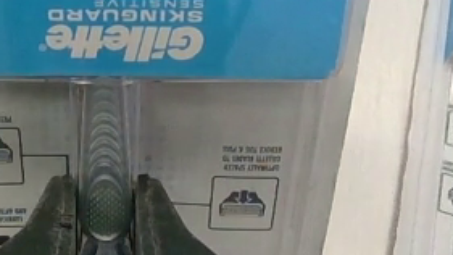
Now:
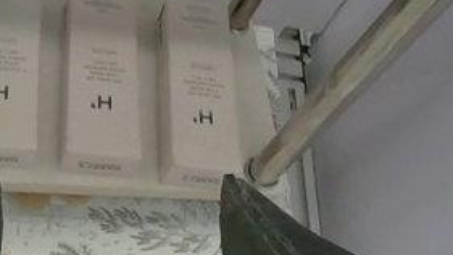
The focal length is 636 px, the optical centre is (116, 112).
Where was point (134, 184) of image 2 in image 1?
out of view
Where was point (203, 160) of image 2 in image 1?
out of view
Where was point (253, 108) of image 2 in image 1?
out of view
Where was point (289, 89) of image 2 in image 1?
out of view
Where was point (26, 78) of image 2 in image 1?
out of view
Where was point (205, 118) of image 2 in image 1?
out of view
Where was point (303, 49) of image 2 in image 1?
out of view
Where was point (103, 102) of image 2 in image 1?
out of view
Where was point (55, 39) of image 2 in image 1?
out of view
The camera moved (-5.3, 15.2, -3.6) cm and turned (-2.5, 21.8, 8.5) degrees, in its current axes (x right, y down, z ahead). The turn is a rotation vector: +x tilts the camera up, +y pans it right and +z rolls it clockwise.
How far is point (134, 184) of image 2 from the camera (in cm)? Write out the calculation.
In image 1: out of view, so can't triangulate
Depth: about 48.7 cm
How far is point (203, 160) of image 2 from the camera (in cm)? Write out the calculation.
In image 1: out of view, so can't triangulate
Depth: about 47.9 cm
